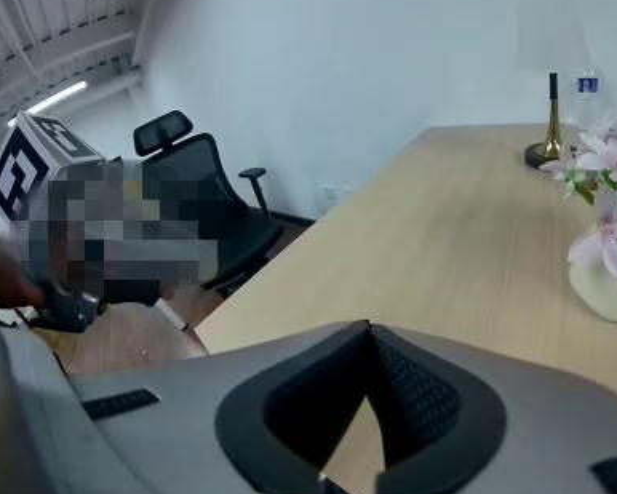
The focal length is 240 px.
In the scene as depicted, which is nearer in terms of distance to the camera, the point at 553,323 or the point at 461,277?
the point at 553,323

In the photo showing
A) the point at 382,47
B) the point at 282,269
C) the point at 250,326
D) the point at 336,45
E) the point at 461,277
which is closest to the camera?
the point at 461,277

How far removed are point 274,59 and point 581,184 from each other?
1.572 metres

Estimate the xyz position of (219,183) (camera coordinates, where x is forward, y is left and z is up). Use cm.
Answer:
(146.3, 55.2, 37.3)

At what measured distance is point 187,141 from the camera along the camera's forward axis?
53.40 inches

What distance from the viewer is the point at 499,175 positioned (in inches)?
15.49

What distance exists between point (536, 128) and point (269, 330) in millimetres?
905

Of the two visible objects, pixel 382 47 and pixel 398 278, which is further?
pixel 382 47

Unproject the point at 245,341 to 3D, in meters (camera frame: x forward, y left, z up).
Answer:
(0.345, 0.090, -0.131)

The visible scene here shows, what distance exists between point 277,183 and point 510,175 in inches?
69.74

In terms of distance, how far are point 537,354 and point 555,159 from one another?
44.1cm

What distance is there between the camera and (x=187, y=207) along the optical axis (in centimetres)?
141.3

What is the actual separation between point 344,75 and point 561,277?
1.156 metres

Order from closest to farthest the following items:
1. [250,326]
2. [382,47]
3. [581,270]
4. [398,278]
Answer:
[581,270] < [398,278] < [250,326] < [382,47]

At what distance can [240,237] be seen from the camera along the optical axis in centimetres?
137.3

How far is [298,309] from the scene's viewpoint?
0.354 metres

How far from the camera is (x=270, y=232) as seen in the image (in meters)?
1.293

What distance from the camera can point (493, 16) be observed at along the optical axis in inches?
15.35

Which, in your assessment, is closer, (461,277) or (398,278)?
(461,277)

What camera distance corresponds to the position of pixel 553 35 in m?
0.177

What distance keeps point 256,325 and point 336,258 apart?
16.2 centimetres

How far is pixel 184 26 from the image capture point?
1.667m

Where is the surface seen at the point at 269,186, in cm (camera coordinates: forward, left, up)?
(209.1, 35.0, 51.6)
